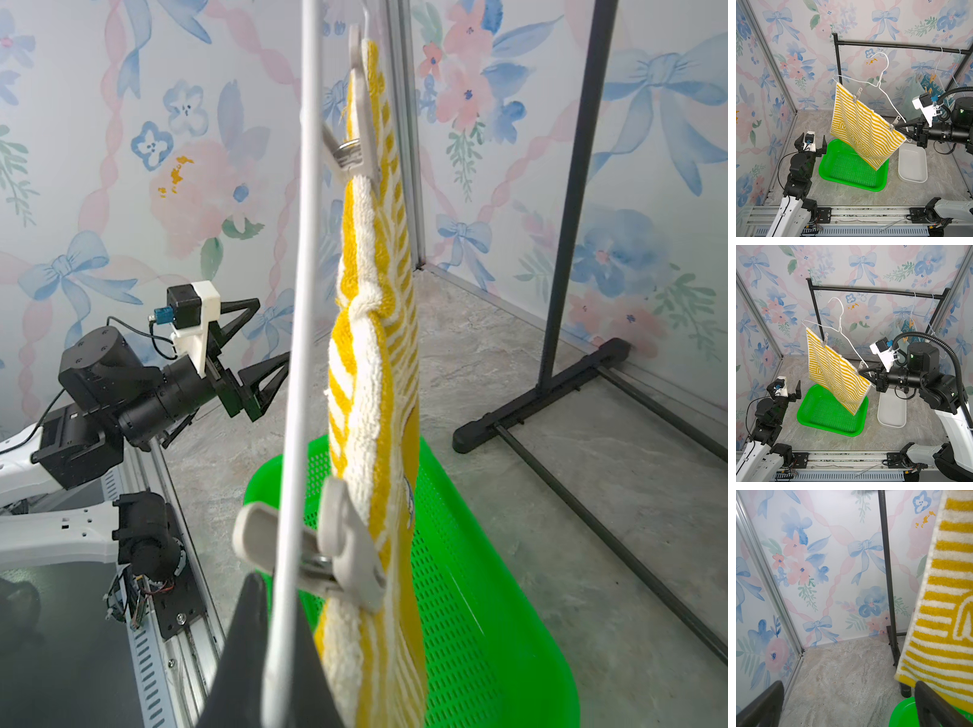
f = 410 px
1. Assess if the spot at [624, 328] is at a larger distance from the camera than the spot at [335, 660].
yes
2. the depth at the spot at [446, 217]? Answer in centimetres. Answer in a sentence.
From where the picture was taken, the spot at [446, 217] is about 91.6 centimeters away.
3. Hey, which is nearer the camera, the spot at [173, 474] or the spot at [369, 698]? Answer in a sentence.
The spot at [173, 474] and the spot at [369, 698] differ in depth, and the closer of them is the spot at [369, 698].
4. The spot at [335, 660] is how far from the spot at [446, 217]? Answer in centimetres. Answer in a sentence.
Measured point to point, the spot at [446, 217] and the spot at [335, 660] are 91.5 centimeters apart.
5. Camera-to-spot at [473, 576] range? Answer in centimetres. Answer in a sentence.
Looking through the camera, the spot at [473, 576] is about 51.1 centimeters away.
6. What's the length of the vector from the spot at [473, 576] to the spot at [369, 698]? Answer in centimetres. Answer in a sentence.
The distance from the spot at [473, 576] to the spot at [369, 698] is 46.7 centimeters.
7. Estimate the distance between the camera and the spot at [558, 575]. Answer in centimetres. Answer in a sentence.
In camera coordinates, the spot at [558, 575] has a depth of 55.1 centimeters.
